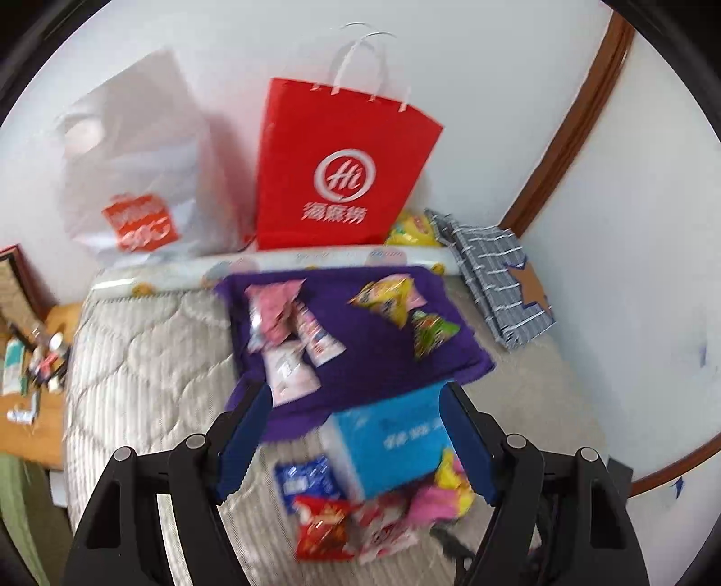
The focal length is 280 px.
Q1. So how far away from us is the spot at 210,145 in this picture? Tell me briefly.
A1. I'd say 27.3 centimetres.

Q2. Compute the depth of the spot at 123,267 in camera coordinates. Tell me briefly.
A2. I'd say 27.9 centimetres.

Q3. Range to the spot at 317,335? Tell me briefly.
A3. 34.0 centimetres, roughly.

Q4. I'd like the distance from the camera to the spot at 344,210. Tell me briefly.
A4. About 40.6 centimetres from the camera.

